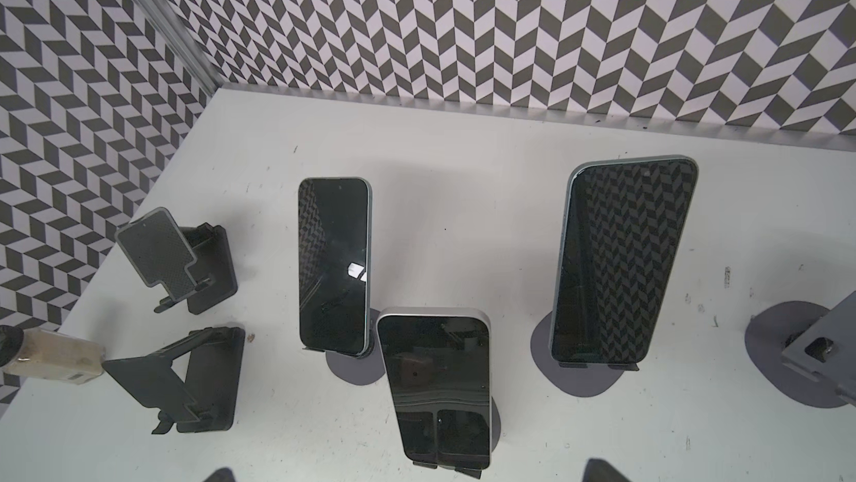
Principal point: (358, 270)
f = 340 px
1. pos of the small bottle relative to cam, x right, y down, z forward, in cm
(-40.1, 6.5, 38.5)
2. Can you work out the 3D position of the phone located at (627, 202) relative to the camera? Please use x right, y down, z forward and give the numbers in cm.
(14.0, -5.0, 20.9)
